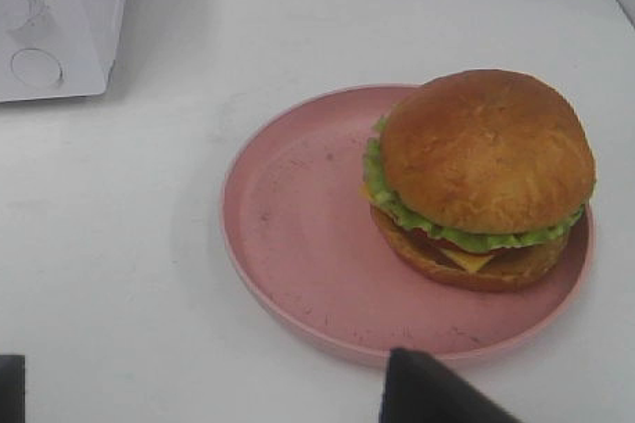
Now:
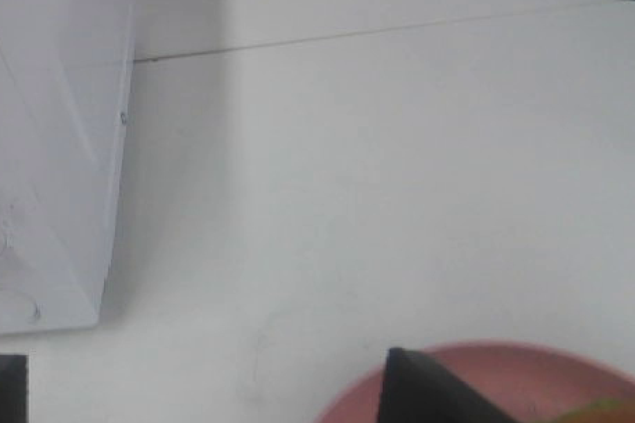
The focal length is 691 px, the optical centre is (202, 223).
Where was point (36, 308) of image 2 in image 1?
[61, 72]
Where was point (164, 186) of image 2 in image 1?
[157, 20]
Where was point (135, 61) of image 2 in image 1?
out of view
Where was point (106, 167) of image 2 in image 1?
out of view
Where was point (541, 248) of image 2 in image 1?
[434, 52]
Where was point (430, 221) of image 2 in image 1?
[356, 37]
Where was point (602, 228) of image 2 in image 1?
[480, 39]
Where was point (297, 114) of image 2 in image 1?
out of view
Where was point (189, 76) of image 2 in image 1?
out of view
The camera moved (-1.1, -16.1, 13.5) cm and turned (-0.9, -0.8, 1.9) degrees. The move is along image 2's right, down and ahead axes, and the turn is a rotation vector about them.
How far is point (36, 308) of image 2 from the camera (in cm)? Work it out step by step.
Match in image 1: (61, 72)
Lens distortion: small
Corrected for the turn = (61, 72) rotated by (0.9, 0.8, -1.9) degrees = (65, 66)
Shift in y = 66 − 308 = -242 px
Pixels from centre = 66 − 223 = -157 px
Depth = (focal length × move down − pixels from centre × move ahead) ÷ shift = (691 × (-16.1) − (-157) × 13.5) ÷ (-242) = (-11125.1 − (-2119.5)) ÷ (-242) = -9005.6 ÷ (-242) = 37.2 cm
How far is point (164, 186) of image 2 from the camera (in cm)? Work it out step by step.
Match in image 1: (157, 20)
Lens distortion: small
Corrected for the turn = (157, 20) rotated by (0.9, 0.8, -1.9) degrees = (160, 10)
Shift in y = 10 − 186 = -176 px
Pixels from centre = 10 − 223 = -213 px
Depth = (focal length × move down − pixels from centre × move ahead) ÷ shift = (691 × (-16.1) − (-213) × 13.5) ÷ (-176) = (-11125.1 − (-2875.5)) ÷ (-176) = -8249.6 ÷ (-176) = 46.9 cm
